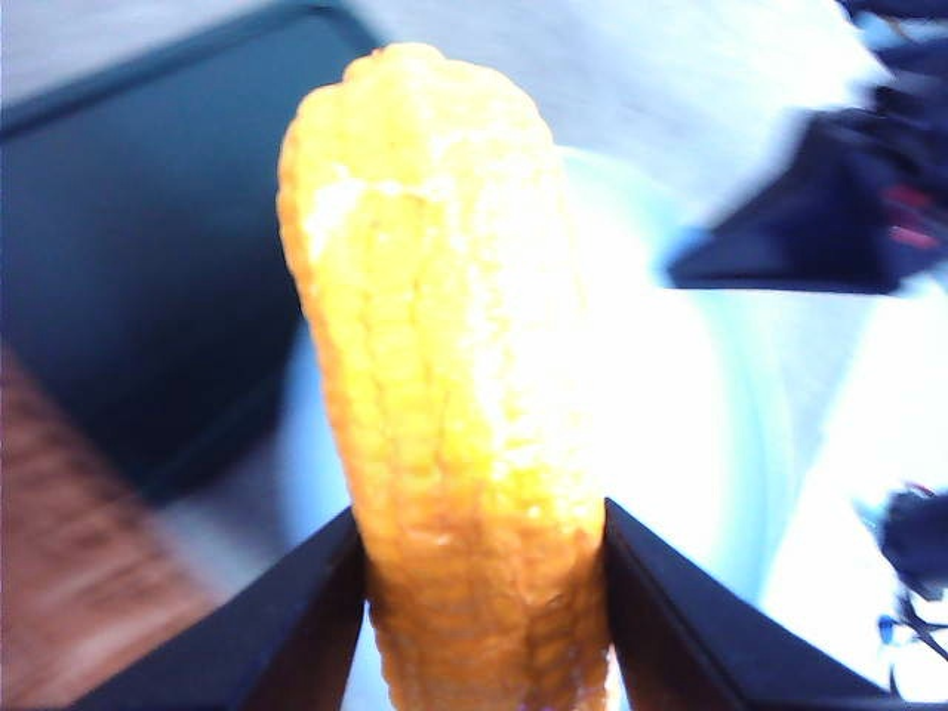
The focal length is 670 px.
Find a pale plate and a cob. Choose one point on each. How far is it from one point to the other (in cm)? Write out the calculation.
Pale plate: pixel (683, 415), depth ≈ 31.9 cm
Cob: pixel (443, 371), depth ≈ 8.5 cm
Gap in the image plane ≈ 10.3 cm
Depth gap = 31.9 - 8.5 = 23.4 cm
Distance = √(gap in the image plane² + depth gap²) = √(10.3² + 23.4²) = 25.6 cm
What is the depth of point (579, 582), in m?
0.098
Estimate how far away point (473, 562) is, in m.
0.092
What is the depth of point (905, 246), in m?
0.244
